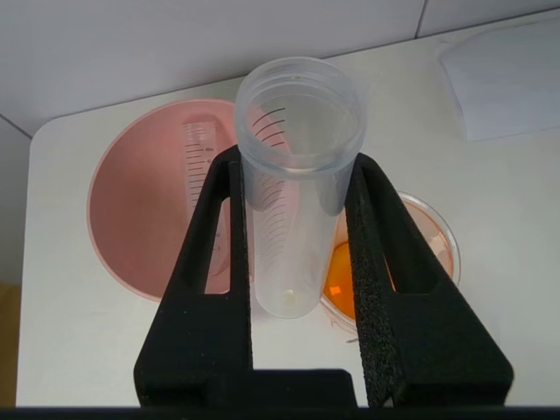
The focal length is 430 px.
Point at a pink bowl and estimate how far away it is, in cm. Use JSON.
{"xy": [137, 197], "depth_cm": 34.8}
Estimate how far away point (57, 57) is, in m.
0.354
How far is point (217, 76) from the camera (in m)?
0.413
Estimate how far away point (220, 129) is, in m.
0.345
